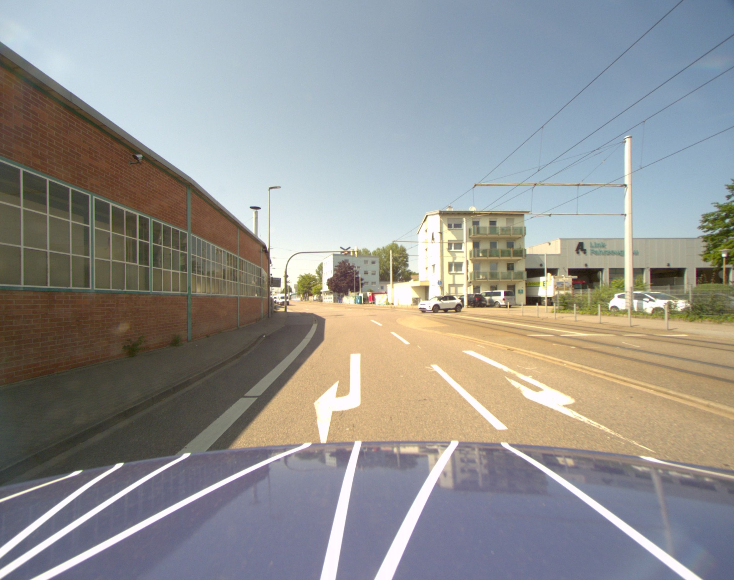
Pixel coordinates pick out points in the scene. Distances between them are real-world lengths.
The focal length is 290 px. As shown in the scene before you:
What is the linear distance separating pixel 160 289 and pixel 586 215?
19.6m

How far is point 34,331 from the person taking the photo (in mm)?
4678

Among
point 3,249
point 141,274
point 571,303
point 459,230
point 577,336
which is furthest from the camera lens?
point 459,230

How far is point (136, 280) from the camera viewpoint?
7923 mm

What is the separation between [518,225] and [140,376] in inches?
1593

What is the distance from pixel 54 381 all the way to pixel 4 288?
5.96 feet

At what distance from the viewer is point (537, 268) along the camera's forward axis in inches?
1652

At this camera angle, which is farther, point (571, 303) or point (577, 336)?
point (571, 303)

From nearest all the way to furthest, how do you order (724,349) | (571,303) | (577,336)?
(724,349) < (577,336) < (571,303)

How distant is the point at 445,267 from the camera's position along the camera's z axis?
36.1 m

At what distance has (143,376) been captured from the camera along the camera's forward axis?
221 inches

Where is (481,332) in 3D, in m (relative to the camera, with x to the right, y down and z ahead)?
(4.78, 1.77, 12.07)

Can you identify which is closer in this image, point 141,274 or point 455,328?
point 141,274

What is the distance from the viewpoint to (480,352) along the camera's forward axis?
833cm

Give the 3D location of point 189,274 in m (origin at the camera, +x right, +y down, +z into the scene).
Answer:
(-5.73, -0.48, 9.04)

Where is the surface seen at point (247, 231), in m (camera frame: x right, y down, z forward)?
(-6.44, -3.09, 15.27)

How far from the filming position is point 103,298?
5.96 metres

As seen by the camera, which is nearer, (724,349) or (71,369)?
(71,369)

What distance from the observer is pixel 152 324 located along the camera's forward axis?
7413 millimetres

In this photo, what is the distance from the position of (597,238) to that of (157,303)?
46.8 m

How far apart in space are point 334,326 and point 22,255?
40.6ft

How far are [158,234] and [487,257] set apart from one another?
1353 inches

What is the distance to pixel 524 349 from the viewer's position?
8.32 metres
